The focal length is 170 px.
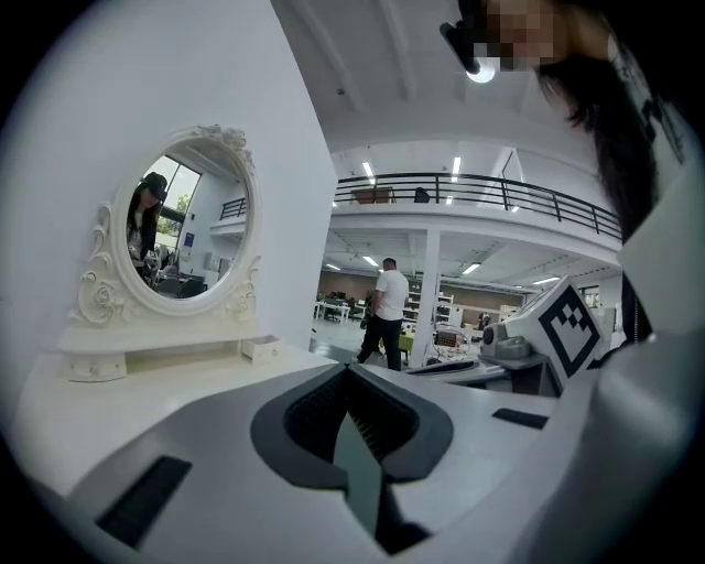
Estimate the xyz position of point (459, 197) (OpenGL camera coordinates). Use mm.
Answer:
(2377, 1814, -2982)

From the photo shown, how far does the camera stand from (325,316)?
19.892 feet

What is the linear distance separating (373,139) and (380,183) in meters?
1.36

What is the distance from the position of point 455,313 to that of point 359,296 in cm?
358.2

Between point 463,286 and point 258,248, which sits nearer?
point 258,248

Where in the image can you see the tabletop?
[166,386]

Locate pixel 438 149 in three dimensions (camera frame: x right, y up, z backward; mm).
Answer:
(2417, 3597, -3478)

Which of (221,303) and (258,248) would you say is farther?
(258,248)

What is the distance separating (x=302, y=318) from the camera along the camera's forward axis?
1.11m

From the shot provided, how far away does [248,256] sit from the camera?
0.64 meters

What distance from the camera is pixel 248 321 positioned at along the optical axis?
2.201 feet

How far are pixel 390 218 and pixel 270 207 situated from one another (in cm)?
269.0

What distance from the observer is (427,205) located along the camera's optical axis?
8.894ft

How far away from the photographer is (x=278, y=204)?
756mm

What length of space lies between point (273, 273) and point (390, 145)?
509.2 centimetres

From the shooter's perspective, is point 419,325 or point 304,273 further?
point 419,325

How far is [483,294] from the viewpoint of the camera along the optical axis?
16.570 feet

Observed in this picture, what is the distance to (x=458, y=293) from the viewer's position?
17.619 feet
